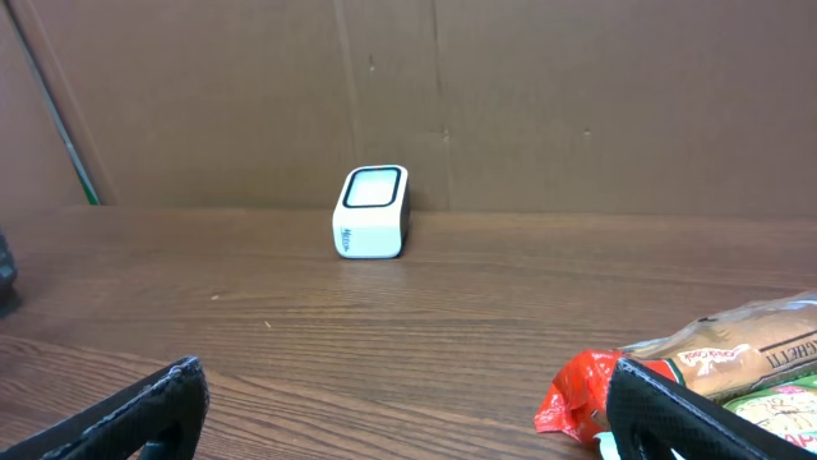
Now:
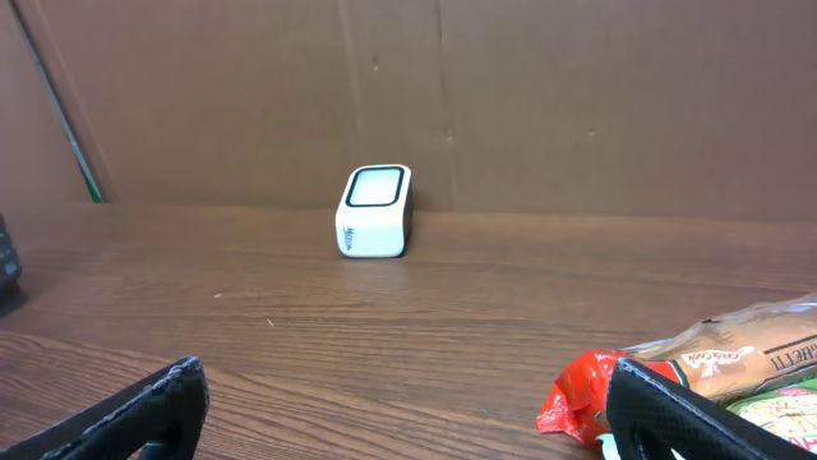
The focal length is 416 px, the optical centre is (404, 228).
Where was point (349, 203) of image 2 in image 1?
[346, 204]
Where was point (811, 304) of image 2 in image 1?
[806, 302]
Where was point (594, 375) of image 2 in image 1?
[590, 374]
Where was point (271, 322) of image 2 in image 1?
[268, 324]
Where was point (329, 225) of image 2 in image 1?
[326, 226]
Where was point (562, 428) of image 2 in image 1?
[559, 428]
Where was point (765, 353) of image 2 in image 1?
[760, 351]
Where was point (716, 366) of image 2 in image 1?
[712, 364]
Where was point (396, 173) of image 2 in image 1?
[393, 173]
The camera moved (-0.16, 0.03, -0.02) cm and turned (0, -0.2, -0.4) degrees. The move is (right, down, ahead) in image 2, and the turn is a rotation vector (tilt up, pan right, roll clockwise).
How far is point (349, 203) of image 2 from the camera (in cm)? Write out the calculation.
Match in image 1: (346, 204)
Lens distortion: small
Without the rotation = (346, 204) rotated by (0, 0.2, 0.4) degrees = (348, 204)
Shift in x = 348 - 349 = -1 px, too small to triangulate
Estimated depth ~ 55.2 cm
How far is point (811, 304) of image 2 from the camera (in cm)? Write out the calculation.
Match in image 1: (806, 302)
Lens distortion: small
Without the rotation = (806, 302) rotated by (0, 0.2, 0.4) degrees = (808, 305)
Shift in x = 808 - 811 = -3 px, too small to triangulate
Estimated depth ~ 29.5 cm
